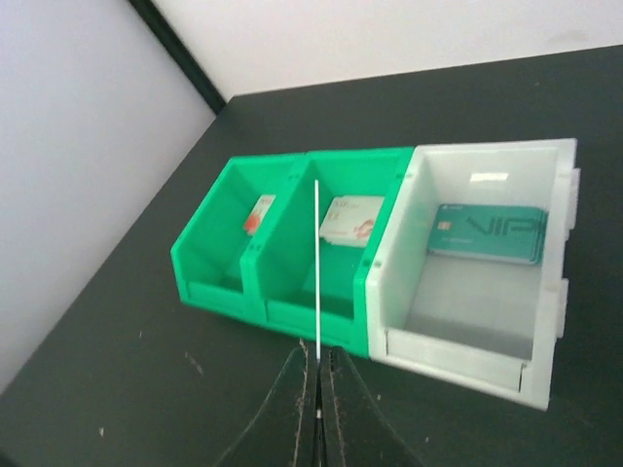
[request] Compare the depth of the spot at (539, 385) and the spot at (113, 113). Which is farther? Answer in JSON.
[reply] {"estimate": "spot at (113, 113)"}
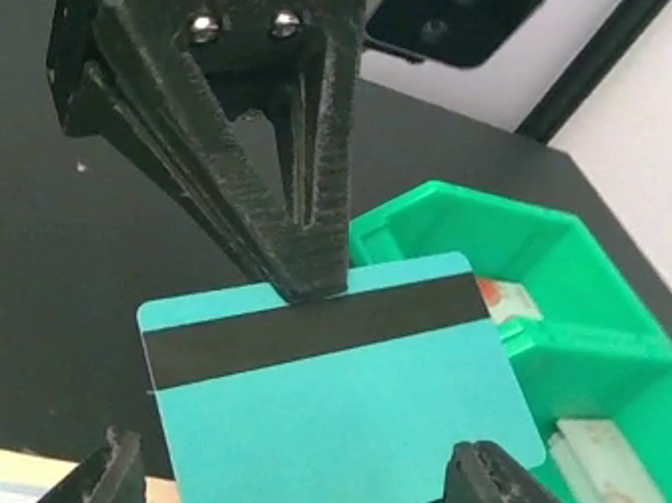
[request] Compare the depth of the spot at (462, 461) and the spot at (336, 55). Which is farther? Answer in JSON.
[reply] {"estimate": "spot at (336, 55)"}
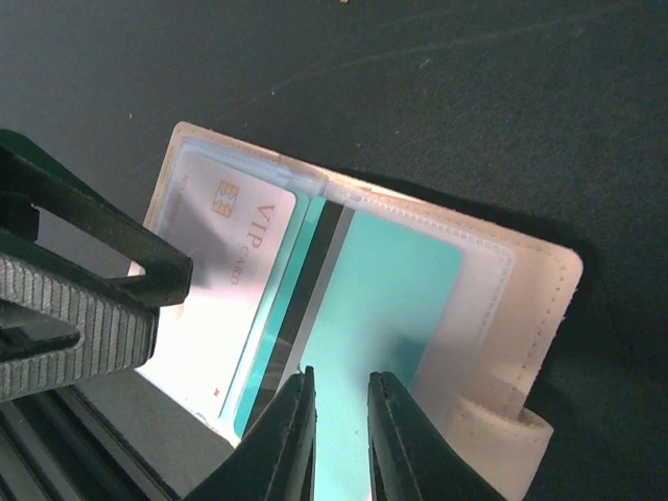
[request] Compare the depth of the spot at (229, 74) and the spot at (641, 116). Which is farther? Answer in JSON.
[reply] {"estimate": "spot at (229, 74)"}
